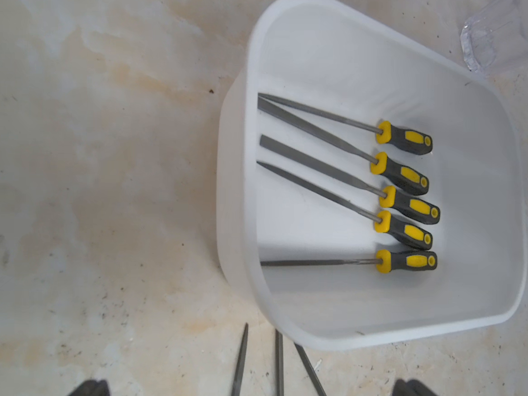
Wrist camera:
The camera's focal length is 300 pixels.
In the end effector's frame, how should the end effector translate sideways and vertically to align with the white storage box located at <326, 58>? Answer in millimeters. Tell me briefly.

Go 55 mm right and 82 mm up.

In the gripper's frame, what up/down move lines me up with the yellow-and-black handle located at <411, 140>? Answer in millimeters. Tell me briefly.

You'd move 23 mm up.

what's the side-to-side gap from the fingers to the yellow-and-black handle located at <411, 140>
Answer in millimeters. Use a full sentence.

With respect to the gripper tips, the lateral displacement of the yellow-and-black handle located at <411, 140> is 142 mm right.

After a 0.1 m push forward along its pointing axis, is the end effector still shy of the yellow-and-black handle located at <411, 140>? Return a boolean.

True

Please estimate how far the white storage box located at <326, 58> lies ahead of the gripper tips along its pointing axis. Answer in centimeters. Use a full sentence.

Counting only the direction the gripper points, the white storage box located at <326, 58> is ahead of the jaw tips by 14.3 cm.

